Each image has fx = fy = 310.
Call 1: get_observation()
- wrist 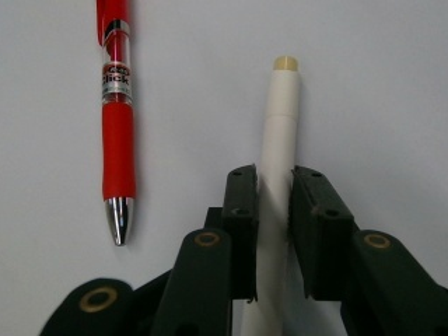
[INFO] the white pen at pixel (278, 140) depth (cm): 9.3
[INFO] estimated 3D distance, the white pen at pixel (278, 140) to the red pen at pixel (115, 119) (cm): 6.5
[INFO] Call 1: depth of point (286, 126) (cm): 10.7
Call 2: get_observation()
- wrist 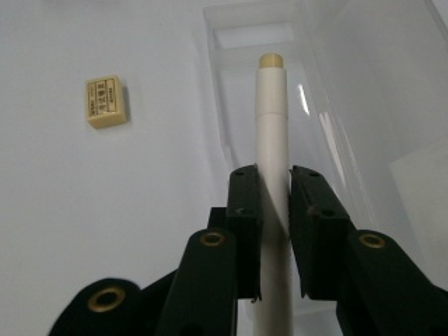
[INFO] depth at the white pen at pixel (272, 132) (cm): 9.0
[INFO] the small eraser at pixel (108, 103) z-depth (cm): 20.6
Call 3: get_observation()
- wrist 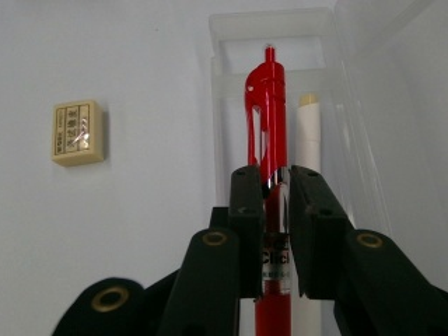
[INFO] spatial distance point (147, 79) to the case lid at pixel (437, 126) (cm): 17.1
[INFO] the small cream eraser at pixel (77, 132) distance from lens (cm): 16.4
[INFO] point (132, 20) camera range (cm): 20.5
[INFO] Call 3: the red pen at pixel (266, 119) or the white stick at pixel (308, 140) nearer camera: red pen
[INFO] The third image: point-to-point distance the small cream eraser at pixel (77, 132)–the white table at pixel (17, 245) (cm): 6.4
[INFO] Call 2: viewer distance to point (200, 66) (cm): 23.0
